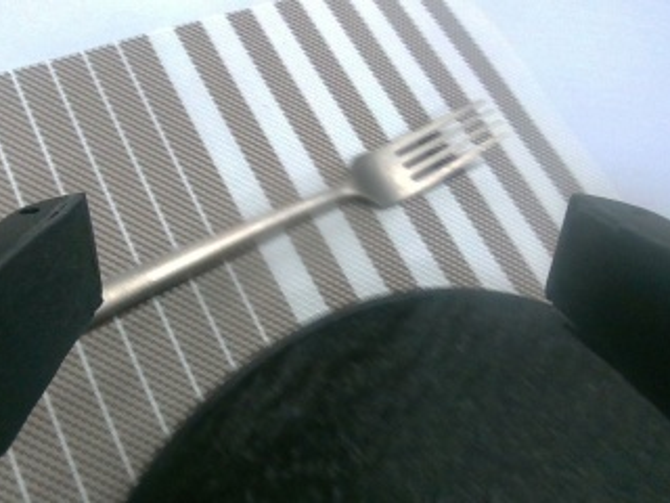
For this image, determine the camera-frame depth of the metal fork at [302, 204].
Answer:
6.4 inches
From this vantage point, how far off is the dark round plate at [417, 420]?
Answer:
5.2 inches
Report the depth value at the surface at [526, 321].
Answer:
5.7 inches
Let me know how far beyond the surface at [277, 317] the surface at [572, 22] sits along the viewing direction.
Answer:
3.3 inches
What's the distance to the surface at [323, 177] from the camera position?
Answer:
6.7 inches
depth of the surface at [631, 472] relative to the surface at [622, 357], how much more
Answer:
2.5 inches
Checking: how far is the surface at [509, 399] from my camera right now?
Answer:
5.5 inches
